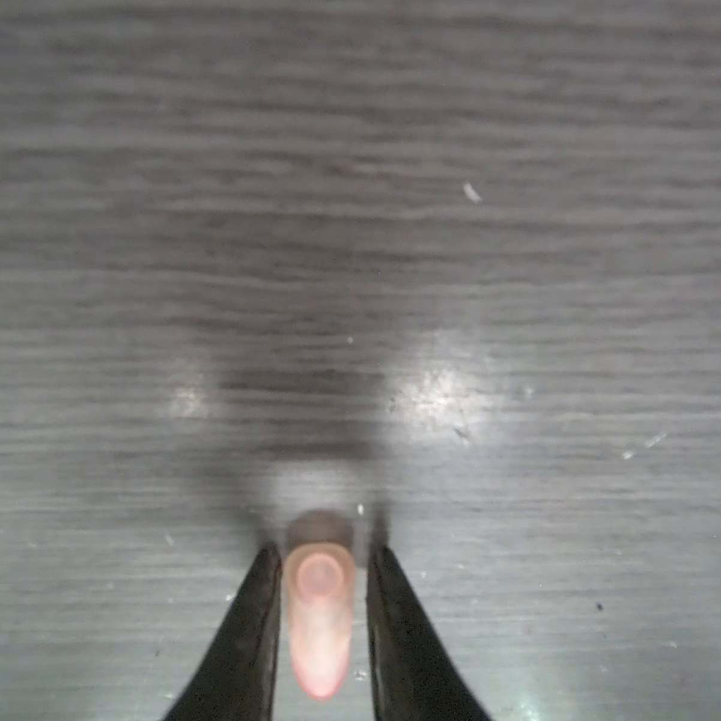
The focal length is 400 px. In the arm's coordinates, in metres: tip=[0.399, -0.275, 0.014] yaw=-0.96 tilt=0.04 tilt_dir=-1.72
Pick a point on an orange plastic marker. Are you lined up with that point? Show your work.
Orange plastic marker: at (321, 564)
Where the gripper would land: (318, 577)
Offset right in the image: about 0.001 m
Offset up in the image: about 0.008 m
Image right, in the arm's axes = (cos(yaw), sin(yaw)) = (cos(-0.96), sin(-0.96)) = (0.574, -0.819)
Image up, in the arm's axes = (-sin(yaw), cos(yaw)) = (0.819, 0.574)
Move = offset right * image right + offset up * image up = 0.001 * (0.574, -0.819) + 0.008 * (0.819, 0.574) = (0.007, 0.004) m
Target = tip + move = (0.399, -0.275) + (0.007, 0.004) = (0.406, -0.271) m
Length of the move = sqrt(0.007^2 + 0.004^2) = 0.008 m
Lined up (within 0.02 m)? 0.008 < 0.02, so yes
